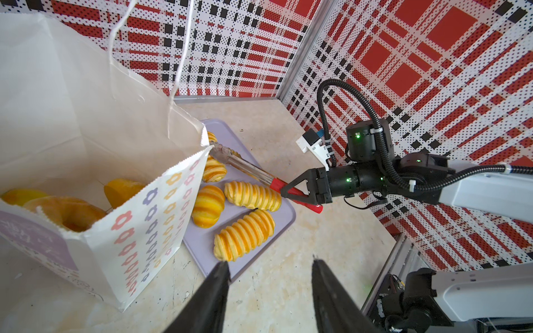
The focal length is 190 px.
| jaw tips to the white paper bag near (89, 127) forward along the tool axis | 20.6 centimeters |
| jaw tips to the lilac tray near (198, 238) forward along the tool axis | 21.3 centimeters |
| planar end effector move to the white paper bag near (89, 127) | left by 25.9 centimeters, up by 1.1 centimeters |
| the lilac tray near (198, 238) side-to-side offset from the gripper axis | left by 14.0 centimeters |
